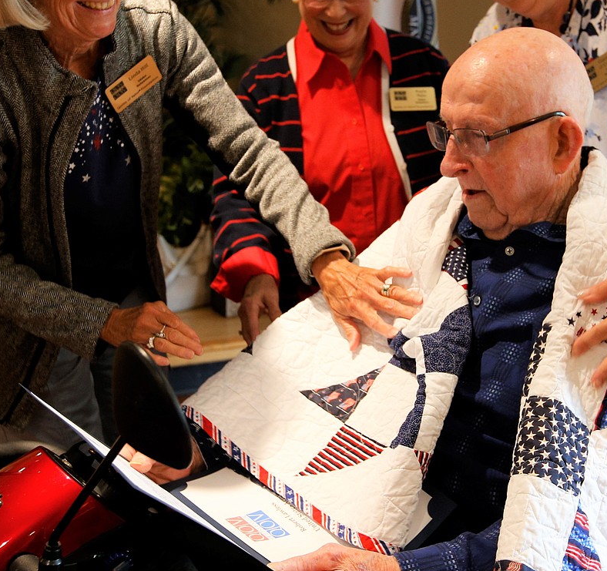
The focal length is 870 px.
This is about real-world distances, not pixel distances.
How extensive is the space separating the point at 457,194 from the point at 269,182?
0.47 m

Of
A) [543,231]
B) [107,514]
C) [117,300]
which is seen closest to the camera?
[107,514]

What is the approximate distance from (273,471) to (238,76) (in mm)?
4153

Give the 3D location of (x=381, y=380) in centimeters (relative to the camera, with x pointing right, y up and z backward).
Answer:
(16, -19, -172)

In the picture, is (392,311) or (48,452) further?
(392,311)

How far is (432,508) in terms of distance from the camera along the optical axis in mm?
1563

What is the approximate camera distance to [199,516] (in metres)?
1.29

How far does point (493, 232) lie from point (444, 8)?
2.86 meters

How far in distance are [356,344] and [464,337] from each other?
260 millimetres

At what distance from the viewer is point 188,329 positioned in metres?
1.69

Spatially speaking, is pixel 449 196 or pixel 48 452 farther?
pixel 449 196

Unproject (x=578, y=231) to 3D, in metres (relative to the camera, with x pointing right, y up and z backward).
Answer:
(0.48, 0.09, -1.49)

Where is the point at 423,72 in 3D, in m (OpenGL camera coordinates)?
(0.33, 0.58, -2.34)

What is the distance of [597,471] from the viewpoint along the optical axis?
136cm

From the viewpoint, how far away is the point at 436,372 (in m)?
1.61

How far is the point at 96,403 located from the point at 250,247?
21.1 inches

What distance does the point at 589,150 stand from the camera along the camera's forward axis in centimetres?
164

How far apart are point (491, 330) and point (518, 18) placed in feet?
3.08

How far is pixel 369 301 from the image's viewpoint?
180cm

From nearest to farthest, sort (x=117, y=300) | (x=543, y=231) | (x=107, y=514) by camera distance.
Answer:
(x=107, y=514)
(x=543, y=231)
(x=117, y=300)

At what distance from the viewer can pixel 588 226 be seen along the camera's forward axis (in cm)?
148

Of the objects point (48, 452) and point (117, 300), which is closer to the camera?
point (48, 452)

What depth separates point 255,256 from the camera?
205 centimetres
